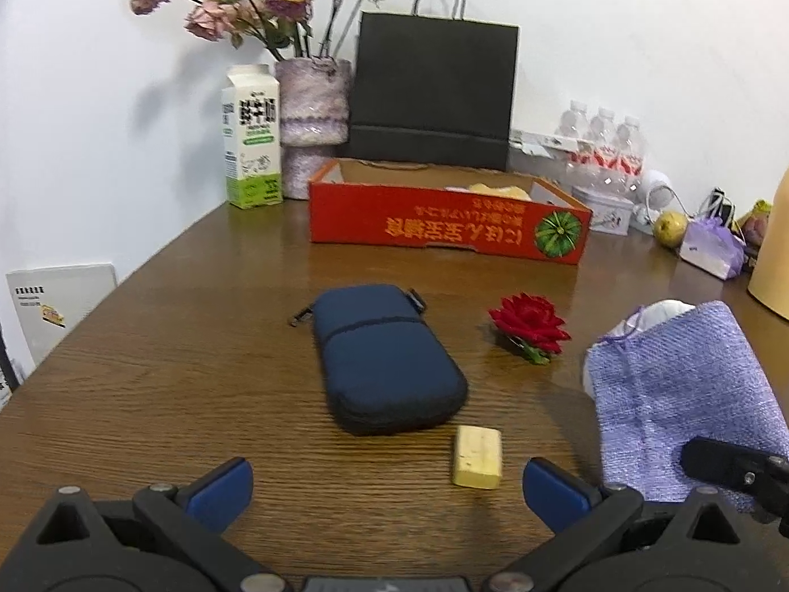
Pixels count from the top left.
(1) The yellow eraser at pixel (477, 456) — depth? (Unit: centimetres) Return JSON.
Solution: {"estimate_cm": 19}
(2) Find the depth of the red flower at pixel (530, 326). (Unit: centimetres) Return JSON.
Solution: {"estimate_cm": 28}
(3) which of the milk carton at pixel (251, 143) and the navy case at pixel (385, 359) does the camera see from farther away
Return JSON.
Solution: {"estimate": "milk carton"}
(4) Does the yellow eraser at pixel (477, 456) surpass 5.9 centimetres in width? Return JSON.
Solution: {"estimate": false}
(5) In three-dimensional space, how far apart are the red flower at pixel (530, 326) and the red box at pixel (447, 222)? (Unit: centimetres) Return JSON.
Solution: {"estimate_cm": 21}
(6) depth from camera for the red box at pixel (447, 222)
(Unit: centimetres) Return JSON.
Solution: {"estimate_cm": 45}
